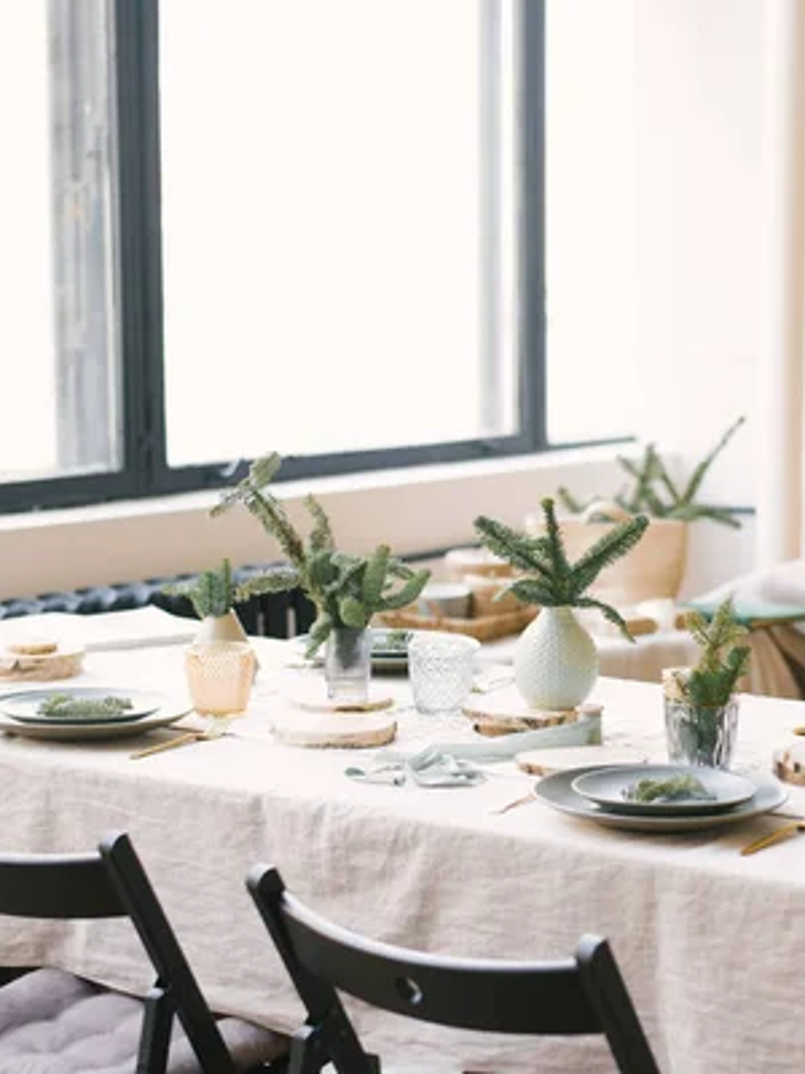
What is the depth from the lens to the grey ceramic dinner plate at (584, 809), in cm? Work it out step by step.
Edge pixels: (534, 787), (783, 805)
Physical size across the line of sight ≈ 27.2 cm
Size in the image = √((783 - 534)² + (805 - 787)²) = 250 px
Focal length ≈ 2130 px
Distance = focal length × physical size / size in the image = 2130 × 27.2 / 250 = 231.7 cm
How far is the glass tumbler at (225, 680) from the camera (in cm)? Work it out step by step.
Edge pixels: (221, 641), (221, 720)
Physical size across the line of sight ≈ 10.8 cm
Size in the image = 720 - 641 = 79 px
Distance = focal length × physical size / size in the image = 2130 × 10.8 / 79 = 291.2 cm
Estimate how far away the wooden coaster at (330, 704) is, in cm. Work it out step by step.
Edge pixels: (290, 698), (394, 697)
Physical size across the line of sight ≈ 14.5 cm
Size in the image = √((394 - 290)² + (698 - 697)²) = 104 px
Distance = focal length × physical size / size in the image = 2130 × 14.5 / 104 = 297.0 cm
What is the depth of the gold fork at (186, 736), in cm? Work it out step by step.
Edge pixels: (133, 752), (230, 726)
Physical size across the line of sight ≈ 13.2 cm
Size in the image = √((230 - 133)² + (752 - 726)²) = 100 px
Distance = focal length × physical size / size in the image = 2130 × 13.2 / 100 = 281.2 cm
